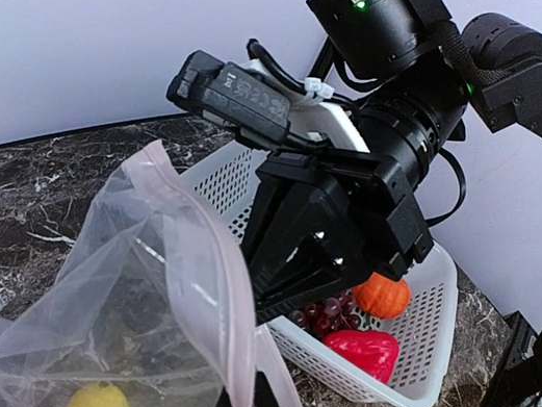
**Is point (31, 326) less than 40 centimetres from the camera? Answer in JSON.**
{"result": true}

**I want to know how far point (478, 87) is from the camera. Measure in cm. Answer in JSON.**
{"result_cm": 17.0}

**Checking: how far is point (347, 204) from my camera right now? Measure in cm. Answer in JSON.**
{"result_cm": 17.3}

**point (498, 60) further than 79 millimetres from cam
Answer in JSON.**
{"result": true}

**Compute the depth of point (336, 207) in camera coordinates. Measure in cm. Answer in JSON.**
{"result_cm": 16.9}

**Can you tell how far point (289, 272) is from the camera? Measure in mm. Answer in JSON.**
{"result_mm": 193}

